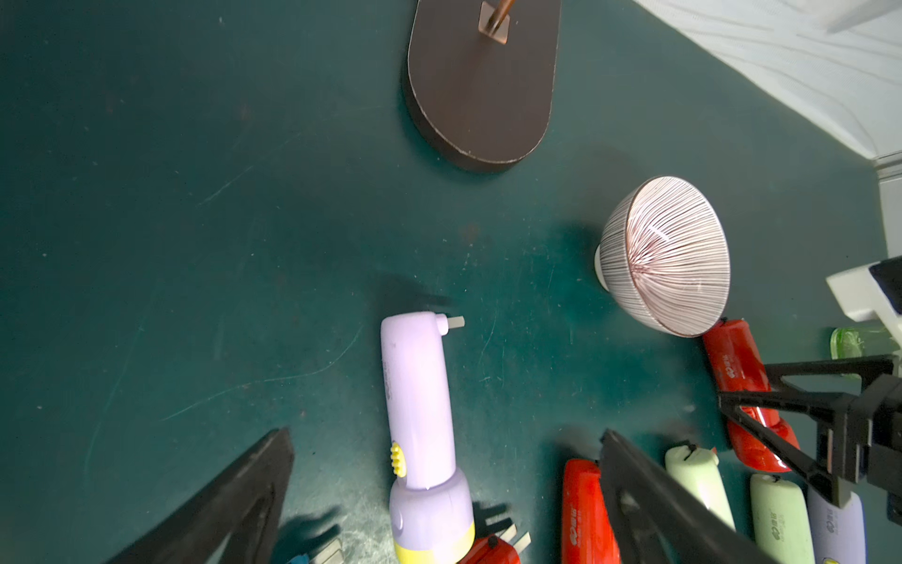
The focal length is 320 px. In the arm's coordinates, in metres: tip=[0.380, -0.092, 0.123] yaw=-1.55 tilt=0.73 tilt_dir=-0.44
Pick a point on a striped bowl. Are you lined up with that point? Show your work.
Striped bowl: pixel (662, 255)
Where the gripper would land if lowered straight down: (388, 396)
Error right in the image ~ 0.236 m
Error up in the image ~ 0.092 m
Image right, in the arm's axes = (cos(yaw), sin(yaw)) = (cos(-1.55), sin(-1.55)) = (0.021, -1.000)
Image up, in the arm's axes = (-sin(yaw), cos(yaw)) = (1.000, 0.021)
Move = error right * image right + error up * image up = 0.236 * (0.021, -1.000) + 0.092 * (1.000, 0.021) = (0.097, -0.234) m
New position = tip + move = (0.380, -0.092) + (0.097, -0.234) = (0.477, -0.326) m
Length of the move = sqrt(0.097**2 + (-0.234)**2) = 0.253 m
Lined up (within 0.02 m)? 0.253 >= 0.02, so no
